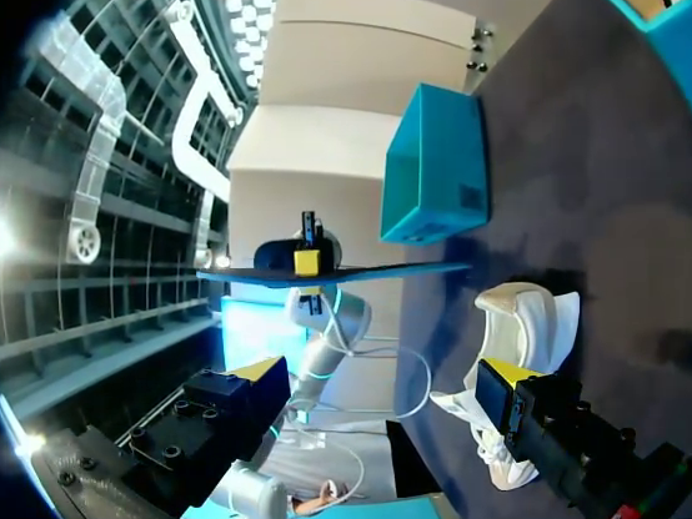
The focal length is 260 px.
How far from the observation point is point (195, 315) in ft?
19.459

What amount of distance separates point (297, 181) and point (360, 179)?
1.406 feet

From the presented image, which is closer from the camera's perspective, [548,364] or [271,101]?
[548,364]

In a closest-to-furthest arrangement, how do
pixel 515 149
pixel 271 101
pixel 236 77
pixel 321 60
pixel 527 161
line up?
pixel 527 161 → pixel 515 149 → pixel 321 60 → pixel 271 101 → pixel 236 77

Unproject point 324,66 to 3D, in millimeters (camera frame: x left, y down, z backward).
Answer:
(243, -1588, -1750)

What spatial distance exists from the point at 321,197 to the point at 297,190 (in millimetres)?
176

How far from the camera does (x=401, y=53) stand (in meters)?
1.661

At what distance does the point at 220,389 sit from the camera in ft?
0.237

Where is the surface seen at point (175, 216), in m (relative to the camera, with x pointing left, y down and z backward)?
(3.775, -0.942, -4.847)

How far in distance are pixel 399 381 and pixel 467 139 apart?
859mm

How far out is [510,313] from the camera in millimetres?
221

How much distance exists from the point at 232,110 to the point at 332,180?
517.2 cm

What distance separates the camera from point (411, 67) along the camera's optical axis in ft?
5.709

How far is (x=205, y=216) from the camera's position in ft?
18.495

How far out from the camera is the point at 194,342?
541.5 cm

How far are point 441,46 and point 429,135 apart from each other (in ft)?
6.795

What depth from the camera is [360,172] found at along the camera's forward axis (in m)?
1.728

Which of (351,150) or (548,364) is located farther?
(351,150)

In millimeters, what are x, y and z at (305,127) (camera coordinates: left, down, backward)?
(343, -1020, -1859)

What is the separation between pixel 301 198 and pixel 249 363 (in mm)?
1255

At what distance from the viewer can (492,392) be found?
0.260 feet

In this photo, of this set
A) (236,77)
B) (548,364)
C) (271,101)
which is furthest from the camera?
(236,77)

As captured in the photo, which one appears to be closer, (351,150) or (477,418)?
(477,418)
